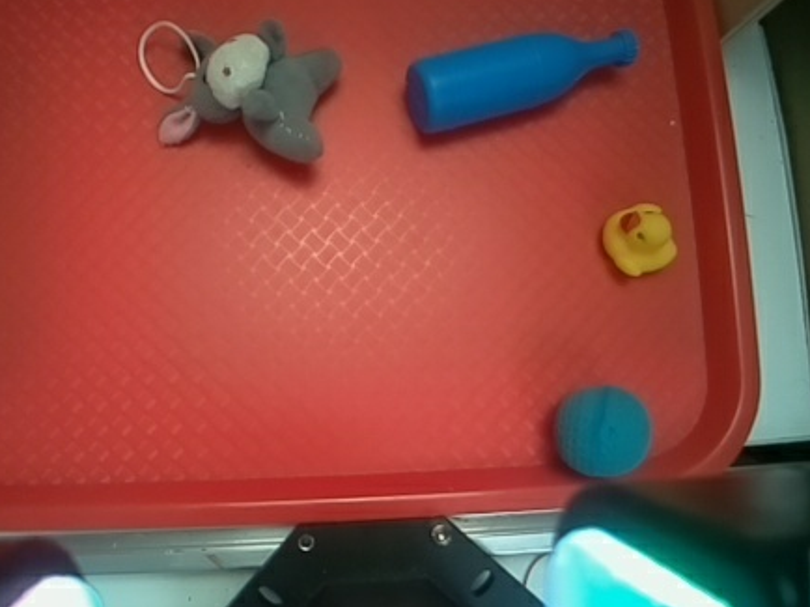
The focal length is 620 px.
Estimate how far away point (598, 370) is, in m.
0.29
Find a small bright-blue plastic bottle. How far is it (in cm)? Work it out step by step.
Pixel: (469, 86)
Edge pixels: (407, 101), (637, 44)
Apparent span = √((637 - 407)² + (101 - 44)²) = 237 px
Physical span ≈ 11.2 cm
Depth = focal length × physical span / apparent span = 620 × 11.2 / 237 = 29.3 cm
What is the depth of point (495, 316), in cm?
29.0
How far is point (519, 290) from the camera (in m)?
0.29
